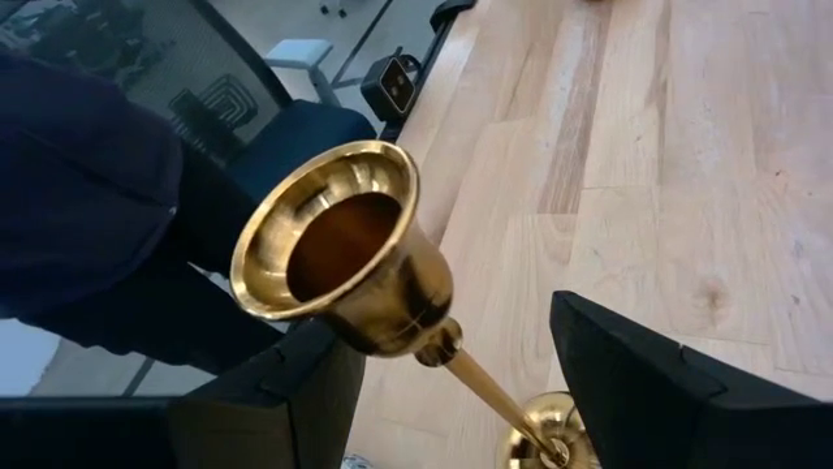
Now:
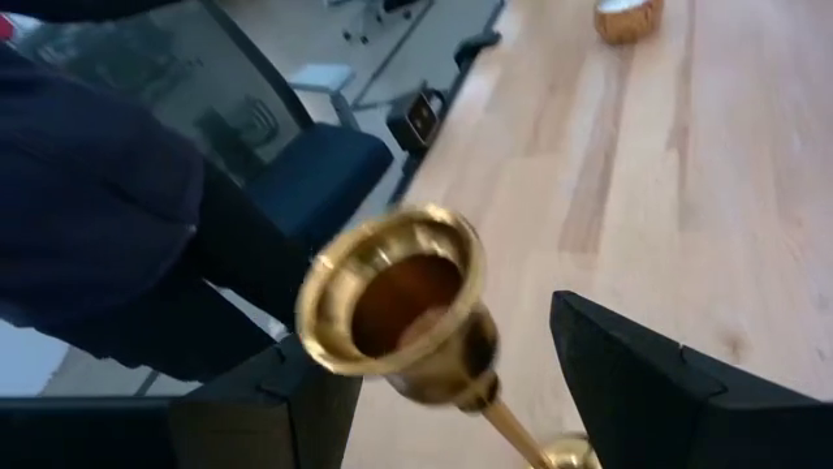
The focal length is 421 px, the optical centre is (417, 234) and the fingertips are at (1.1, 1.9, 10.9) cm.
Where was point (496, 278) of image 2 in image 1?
[476, 244]
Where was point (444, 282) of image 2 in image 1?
[382, 221]
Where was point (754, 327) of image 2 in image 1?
[733, 280]
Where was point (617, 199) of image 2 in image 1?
[597, 159]
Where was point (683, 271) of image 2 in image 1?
[664, 227]
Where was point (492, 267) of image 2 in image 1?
[471, 234]
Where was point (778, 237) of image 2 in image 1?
[758, 188]
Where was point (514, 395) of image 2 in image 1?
[493, 359]
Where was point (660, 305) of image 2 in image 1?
[641, 263]
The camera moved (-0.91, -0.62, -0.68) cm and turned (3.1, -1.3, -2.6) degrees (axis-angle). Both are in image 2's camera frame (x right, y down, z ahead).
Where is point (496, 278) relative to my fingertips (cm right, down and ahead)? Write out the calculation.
In image 1: (476, 244)
Lens distortion: small
With the camera's turn undone = (476, 244) rotated by (-3.1, 1.3, 2.6) degrees = (485, 270)
Parallax in x = 485 - 496 = -11 px
Pixels from centre = 485 - 417 = 68 px
Depth = (focal length * move right - pixels from centre * move ahead) / parallax = (421 * (-0.91) - 68 * (-0.68)) / (-11) = (-383.11 - (-46.24)) / (-11) = -336.87 / (-11) = 30.6 cm
Right of the camera = (x - centre x) * depth / focal length = (496 - 417) * 30.6 / 421 = 5.7 cm
Down from the camera = (y - centre y) * depth / focal length = (278 - 234) * 30.6 / 421 = 3.2 cm
From the fingertips = (right, down, depth) - fingertips = (5.7, 3.2, 30.6) - (1.1, 1.9, 10.9) = (4.6, 1.3, 19.7) cm
Between the fingers? no
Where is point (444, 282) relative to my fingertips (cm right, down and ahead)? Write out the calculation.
In image 1: (382, 221)
Lens distortion: small
With the camera's turn undone = (382, 221) rotated by (-3.1, 1.3, 2.6) degrees = (392, 242)
Parallax in x = 392 - 444 = -52 px
Pixels from centre = 392 - 417 = -25 px
Depth = (focal length * move right - pixels from centre * move ahead) / parallax = (421 * (-0.91) - (-25) * (-0.68)) / (-52) = (-383.11 - 17) / (-52) = -400.11 / (-52) = 7.7 cm
Right of the camera = (x - centre x) * depth / focal length = (444 - 417) * 7.7 / 421 = 0.5 cm
Down from the camera = (y - centre y) * depth / focal length = (282 - 234) * 7.7 / 421 = 0.9 cm
From the fingertips = (right, down, depth) - fingertips = (0.5, 0.9, 7.7) - (1.1, 1.9, 10.9) = (-0.6, -1.0, -3.2) cm
Between the fingers? no
